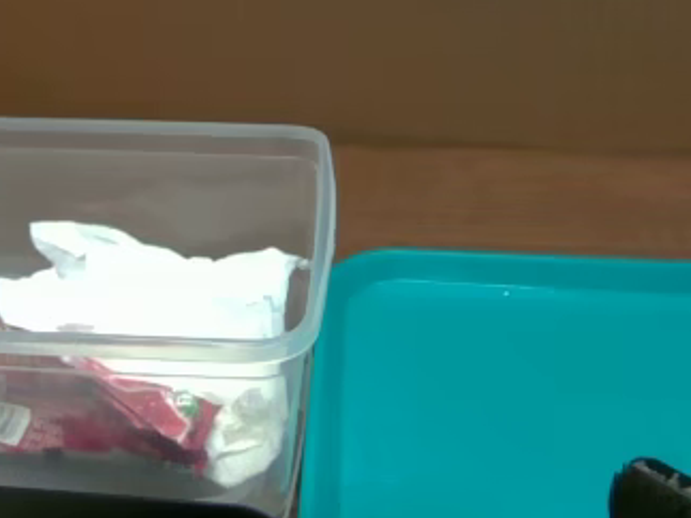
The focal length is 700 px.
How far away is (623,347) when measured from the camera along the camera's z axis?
0.390 metres

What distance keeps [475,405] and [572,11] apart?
0.366m

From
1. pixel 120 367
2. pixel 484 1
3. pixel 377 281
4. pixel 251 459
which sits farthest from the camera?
pixel 484 1

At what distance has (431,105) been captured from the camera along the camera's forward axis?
0.609m

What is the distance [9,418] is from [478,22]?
472 millimetres

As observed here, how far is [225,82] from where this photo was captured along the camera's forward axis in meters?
0.606

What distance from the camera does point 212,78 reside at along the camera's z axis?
604 millimetres

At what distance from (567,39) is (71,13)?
1.384ft

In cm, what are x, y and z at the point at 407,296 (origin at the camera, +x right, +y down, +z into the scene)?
(3.6, 2.2, 42.1)

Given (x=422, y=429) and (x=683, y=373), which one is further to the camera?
(x=683, y=373)

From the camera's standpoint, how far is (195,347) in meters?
0.215

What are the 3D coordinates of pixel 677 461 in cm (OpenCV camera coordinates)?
(14.7, 9.0, 32.5)

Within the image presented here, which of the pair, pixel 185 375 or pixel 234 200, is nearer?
pixel 185 375

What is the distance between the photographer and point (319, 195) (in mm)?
305

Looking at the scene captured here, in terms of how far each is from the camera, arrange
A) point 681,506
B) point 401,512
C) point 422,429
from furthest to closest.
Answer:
point 422,429 → point 401,512 → point 681,506

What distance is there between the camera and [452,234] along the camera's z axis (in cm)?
49.5

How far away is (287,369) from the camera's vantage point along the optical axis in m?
0.218

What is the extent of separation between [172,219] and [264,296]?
3.72 inches

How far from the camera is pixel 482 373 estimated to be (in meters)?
0.367

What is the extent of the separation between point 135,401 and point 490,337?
0.712 ft

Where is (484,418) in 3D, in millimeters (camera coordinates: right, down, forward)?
(65, 76, 339)

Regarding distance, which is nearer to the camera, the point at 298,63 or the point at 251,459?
the point at 251,459

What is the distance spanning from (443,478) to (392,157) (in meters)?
0.346
